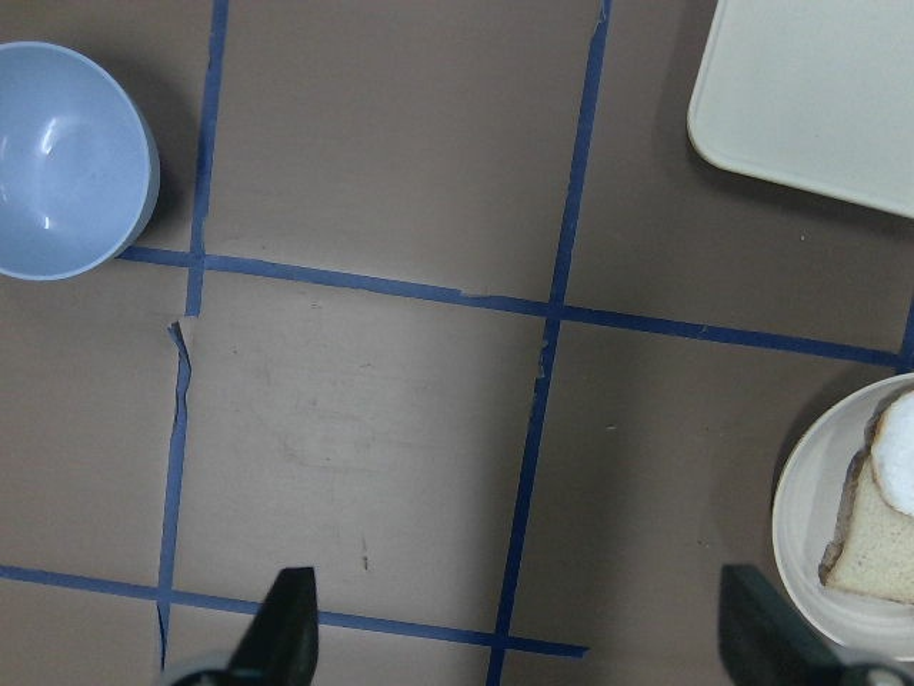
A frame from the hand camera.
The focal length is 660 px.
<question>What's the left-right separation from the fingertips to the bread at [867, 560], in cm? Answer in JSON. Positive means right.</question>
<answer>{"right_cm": 25.9}</answer>
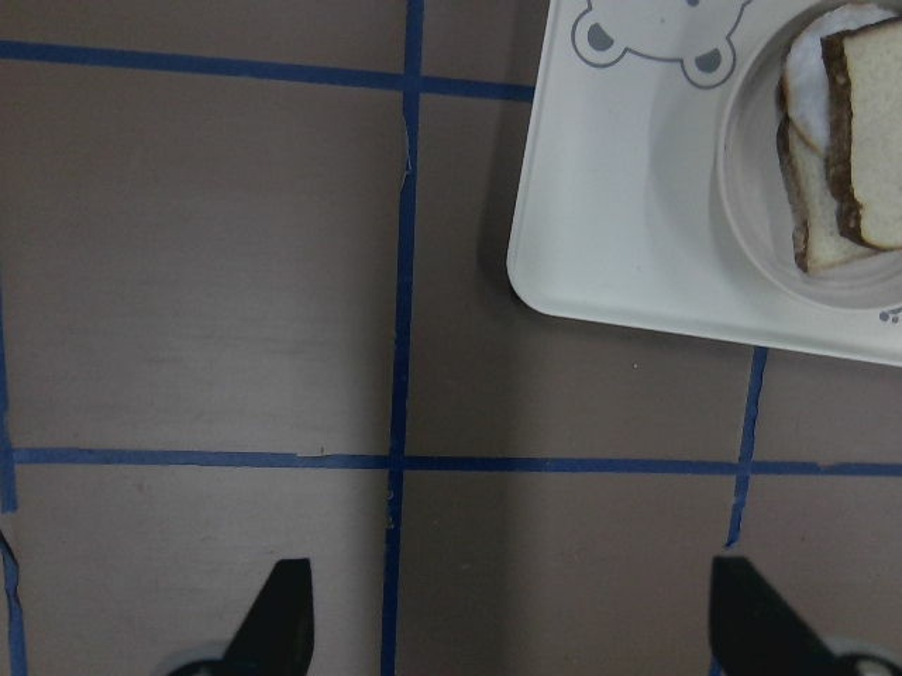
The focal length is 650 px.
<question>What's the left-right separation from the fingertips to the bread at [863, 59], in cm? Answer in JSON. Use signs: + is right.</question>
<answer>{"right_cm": 20.8}</answer>
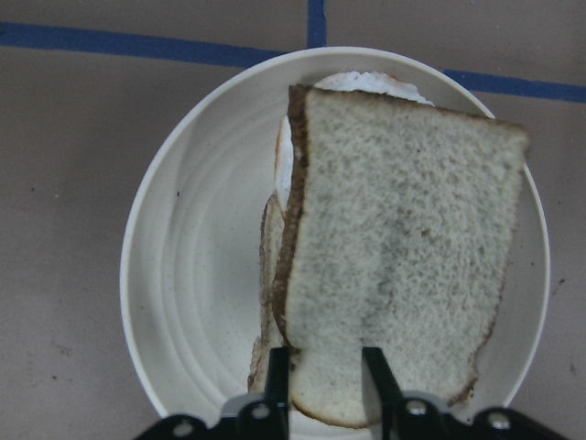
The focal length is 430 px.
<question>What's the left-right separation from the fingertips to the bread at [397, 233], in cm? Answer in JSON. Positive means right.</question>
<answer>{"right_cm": 2.9}</answer>
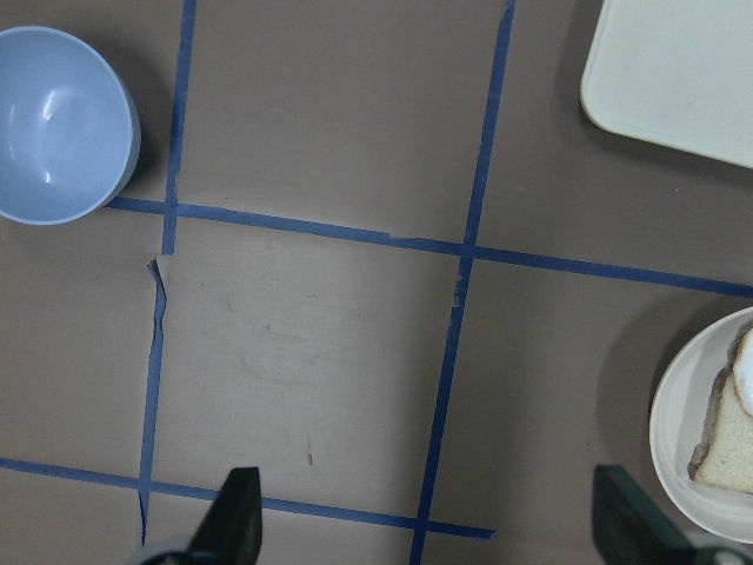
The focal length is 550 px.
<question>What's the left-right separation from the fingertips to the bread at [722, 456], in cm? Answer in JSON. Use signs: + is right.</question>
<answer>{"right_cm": 26.1}</answer>
